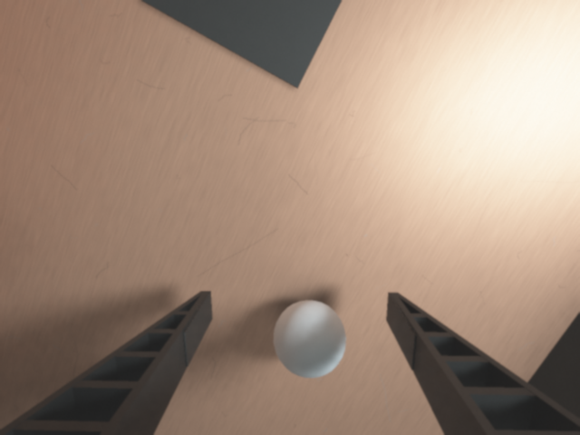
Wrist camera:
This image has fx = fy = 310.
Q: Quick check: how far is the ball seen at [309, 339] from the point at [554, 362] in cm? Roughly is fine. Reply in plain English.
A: I'd say 29 cm.
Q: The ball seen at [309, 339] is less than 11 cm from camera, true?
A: No
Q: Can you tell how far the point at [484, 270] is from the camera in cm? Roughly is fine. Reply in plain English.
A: 19 cm, roughly.
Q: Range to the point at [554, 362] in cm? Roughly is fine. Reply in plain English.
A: I'd say 30 cm.
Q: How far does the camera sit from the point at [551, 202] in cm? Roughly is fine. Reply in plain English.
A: Maybe 19 cm.
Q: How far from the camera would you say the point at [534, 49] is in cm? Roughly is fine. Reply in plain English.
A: The point at [534, 49] sits about 17 cm away.
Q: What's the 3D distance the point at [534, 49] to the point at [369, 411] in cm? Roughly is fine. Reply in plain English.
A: roughly 25 cm
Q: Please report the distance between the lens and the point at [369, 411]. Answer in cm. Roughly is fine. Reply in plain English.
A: Somewhere near 22 cm.
